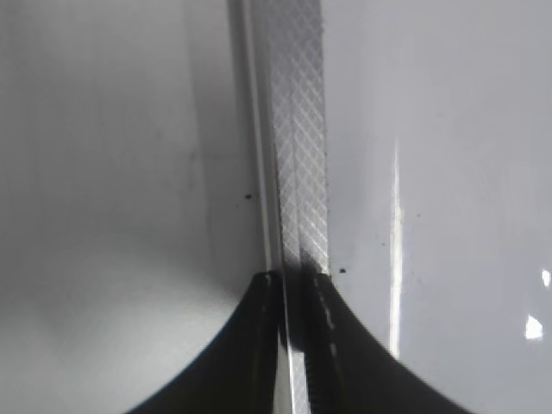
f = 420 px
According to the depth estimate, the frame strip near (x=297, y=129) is 0.107 m from the camera.
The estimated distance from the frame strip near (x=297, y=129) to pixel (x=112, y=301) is 0.066 m.
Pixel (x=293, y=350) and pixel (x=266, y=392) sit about 0.034 m from each other.
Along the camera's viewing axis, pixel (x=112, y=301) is 0.111 m out.
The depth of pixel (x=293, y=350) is 0.120 m.
